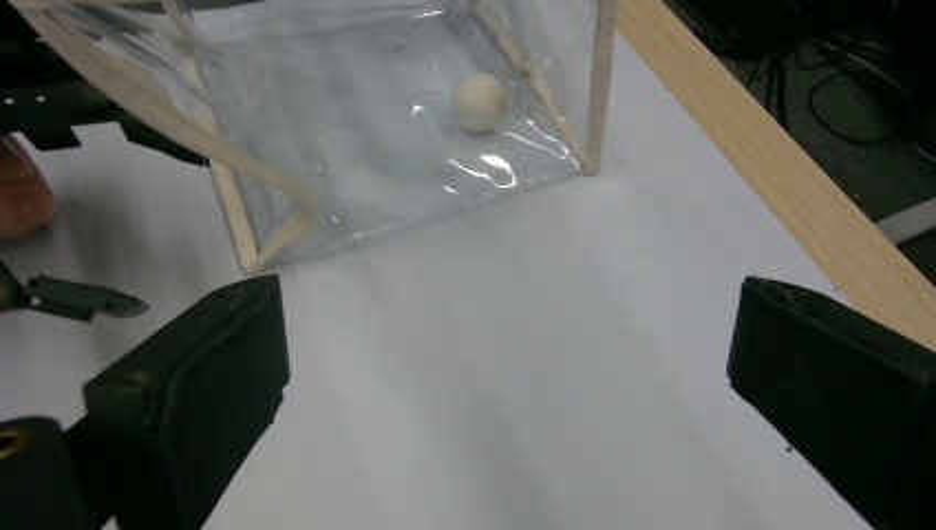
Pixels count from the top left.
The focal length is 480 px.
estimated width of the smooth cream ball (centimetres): 4.1
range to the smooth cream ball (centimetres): 36.8
